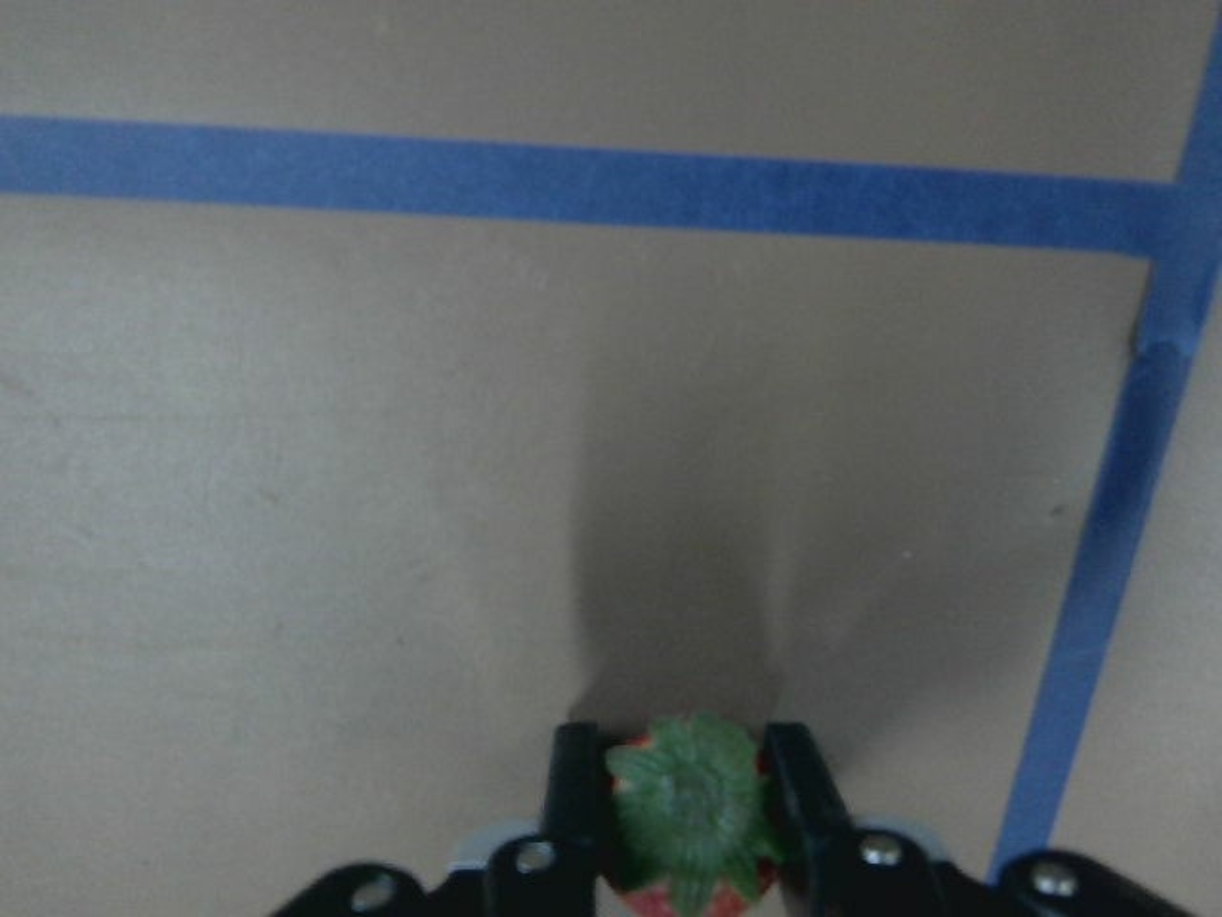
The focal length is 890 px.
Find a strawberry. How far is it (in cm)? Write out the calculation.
Position in the image: (697, 854)
Opposite edges: (616, 817), (765, 814)
Size in the image = √((765 − 616)² + (817 − 814)²) = 149 px
Physical size ≈ 2.3 cm
Distance = focal length × physical size / size in the image = 890 × 2.3 / 149 = 13.7 cm
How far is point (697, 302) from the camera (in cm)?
12.8
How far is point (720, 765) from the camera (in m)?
0.14
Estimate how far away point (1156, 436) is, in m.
0.14
